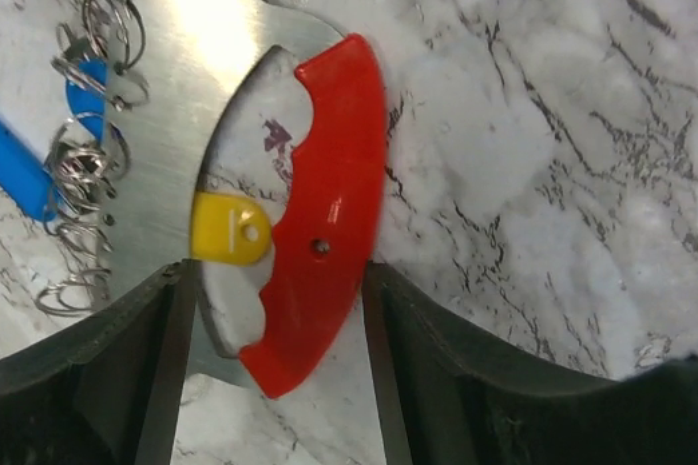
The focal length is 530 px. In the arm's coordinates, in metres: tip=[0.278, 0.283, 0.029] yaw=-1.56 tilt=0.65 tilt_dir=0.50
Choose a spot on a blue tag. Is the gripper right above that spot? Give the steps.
Blue tag: pixel (8, 162)
Where the gripper would land: (288, 262)
Error right in the image: about -0.108 m
Error up in the image: about 0.024 m
Image right, in the arm's axes = (cos(yaw), sin(yaw)) = (cos(-1.56), sin(-1.56)) = (0.011, -1.000)
Image up, in the arm's axes = (-sin(yaw), cos(yaw)) = (1.000, 0.011)
Move = error right * image right + error up * image up = -0.108 * (0.011, -1.000) + 0.024 * (1.000, 0.011) = (0.023, 0.108) m
Goal = tip + move = (0.278, 0.283) + (0.023, 0.108) = (0.301, 0.391) m
Distance to move = sqrt(0.023^2 + 0.108^2) = 0.110 m
Lined up (within 0.02 m)? 0.110 >= 0.02, so no
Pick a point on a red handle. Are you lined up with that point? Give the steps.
Red handle: pixel (324, 237)
Where the gripper would land: (288, 262)
Error right in the image: about 0.011 m
Error up in the image: about 0.009 m
Image right, in the arm's axes = (cos(yaw), sin(yaw)) = (cos(-1.56), sin(-1.56)) = (0.011, -1.000)
Image up, in the arm's axes = (-sin(yaw), cos(yaw)) = (1.000, 0.011)
Move = error right * image right + error up * image up = 0.011 * (0.011, -1.000) + 0.009 * (1.000, 0.011) = (0.009, -0.011) m
Goal = tip + move = (0.278, 0.283) + (0.009, -0.011) = (0.287, 0.272) m
Distance to move = sqrt(0.009^2 + (-0.011)^2) = 0.014 m
Lined up (within 0.02 m)? 0.014 < 0.02, so yes
